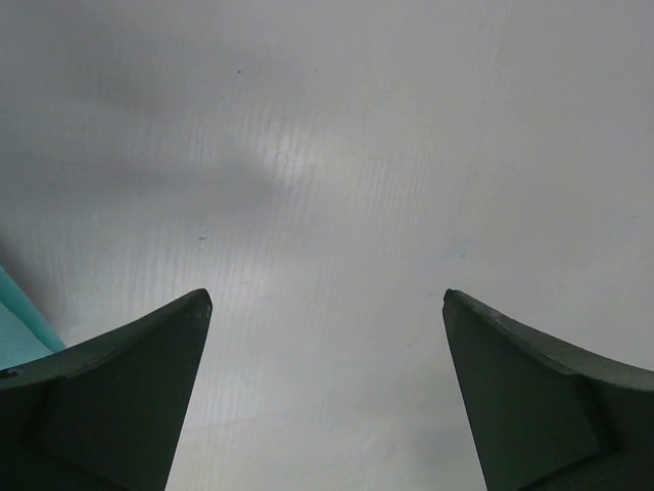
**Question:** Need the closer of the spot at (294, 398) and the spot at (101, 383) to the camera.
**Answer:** It's the spot at (101, 383).

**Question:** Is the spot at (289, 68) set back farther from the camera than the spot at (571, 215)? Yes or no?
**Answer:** no

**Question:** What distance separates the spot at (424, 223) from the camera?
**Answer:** 27.1 centimeters from the camera.

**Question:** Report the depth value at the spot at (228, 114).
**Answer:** About 19.4 centimeters.

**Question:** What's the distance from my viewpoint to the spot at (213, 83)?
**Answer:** Somewhere near 18.7 centimeters.

